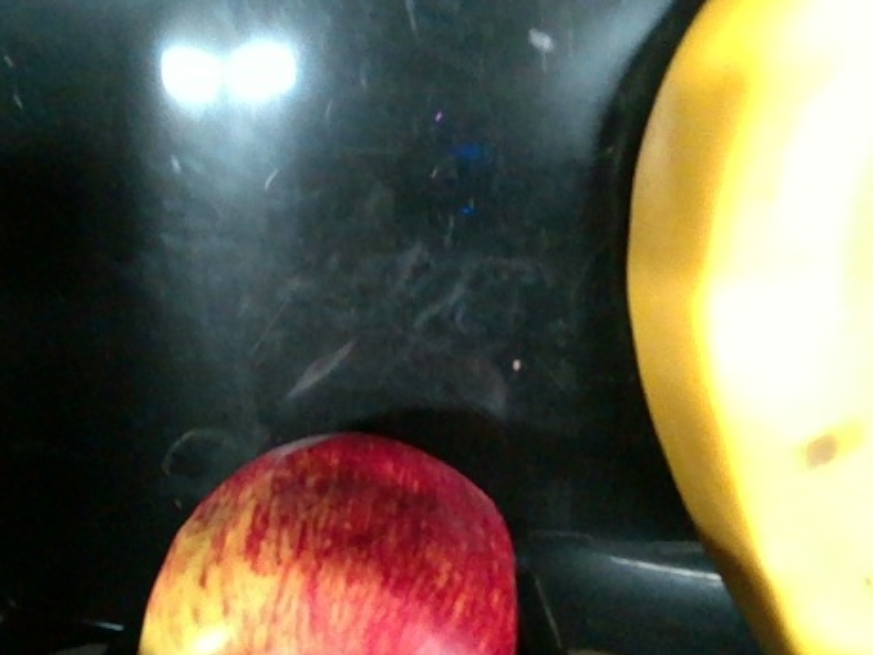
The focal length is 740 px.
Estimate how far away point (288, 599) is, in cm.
11.1
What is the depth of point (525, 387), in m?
0.160
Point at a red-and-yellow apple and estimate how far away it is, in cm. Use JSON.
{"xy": [334, 591], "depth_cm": 11.2}
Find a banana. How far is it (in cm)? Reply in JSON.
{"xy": [788, 364], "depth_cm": 11.1}
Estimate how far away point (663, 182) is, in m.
0.120
